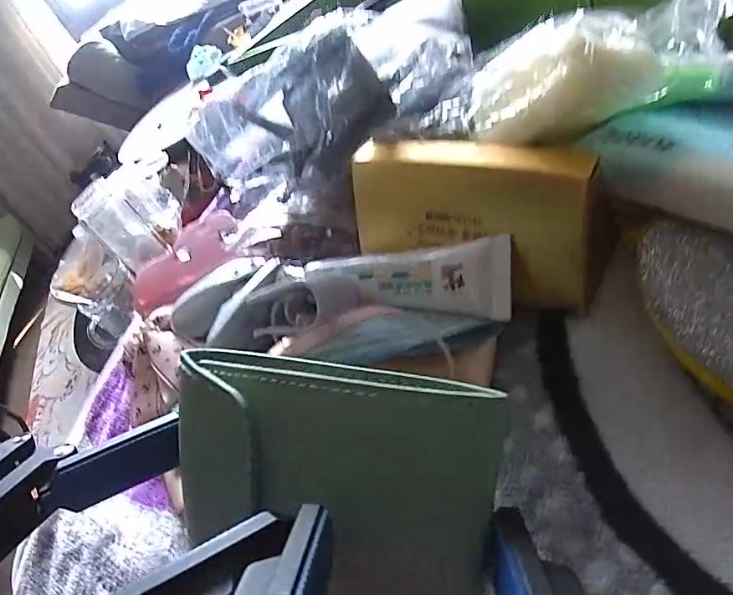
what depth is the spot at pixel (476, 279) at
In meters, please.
0.174 meters
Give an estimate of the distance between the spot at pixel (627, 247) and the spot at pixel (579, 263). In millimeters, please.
30 millimeters
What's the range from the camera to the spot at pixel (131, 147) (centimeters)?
118.0 centimeters
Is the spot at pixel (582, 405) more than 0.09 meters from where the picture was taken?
yes
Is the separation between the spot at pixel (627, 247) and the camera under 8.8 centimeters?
no
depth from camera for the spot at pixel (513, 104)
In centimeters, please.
16.1 centimeters
